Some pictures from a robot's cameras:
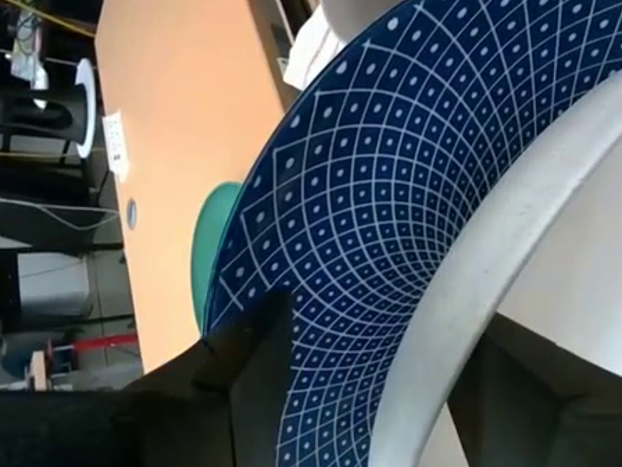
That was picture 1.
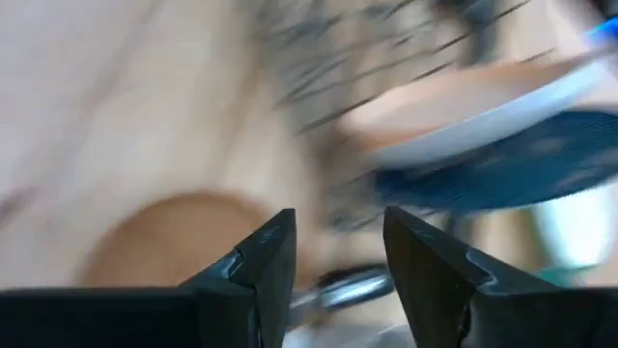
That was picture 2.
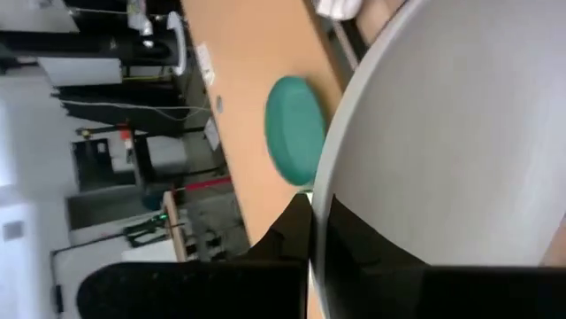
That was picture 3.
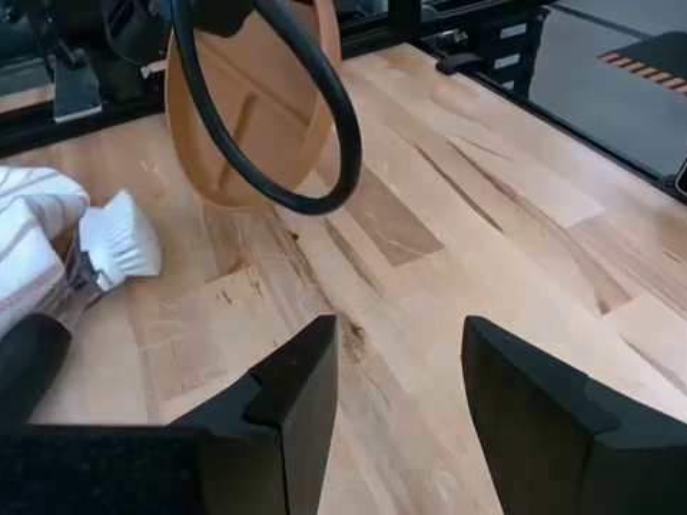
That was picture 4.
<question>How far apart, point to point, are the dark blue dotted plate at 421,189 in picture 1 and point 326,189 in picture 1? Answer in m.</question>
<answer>0.031</answer>
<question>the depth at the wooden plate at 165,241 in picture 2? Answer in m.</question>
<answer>0.266</answer>
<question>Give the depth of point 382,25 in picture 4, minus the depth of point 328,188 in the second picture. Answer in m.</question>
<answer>0.291</answer>
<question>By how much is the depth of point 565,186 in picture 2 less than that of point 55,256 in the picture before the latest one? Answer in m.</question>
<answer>2.604</answer>
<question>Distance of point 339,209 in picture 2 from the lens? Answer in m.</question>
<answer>0.360</answer>
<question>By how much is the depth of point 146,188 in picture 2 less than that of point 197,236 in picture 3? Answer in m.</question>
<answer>2.834</answer>
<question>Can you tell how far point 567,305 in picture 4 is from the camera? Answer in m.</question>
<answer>0.298</answer>
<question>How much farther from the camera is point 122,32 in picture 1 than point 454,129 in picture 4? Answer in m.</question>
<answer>0.618</answer>
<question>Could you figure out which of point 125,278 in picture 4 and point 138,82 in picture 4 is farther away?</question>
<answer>point 138,82 in picture 4</answer>
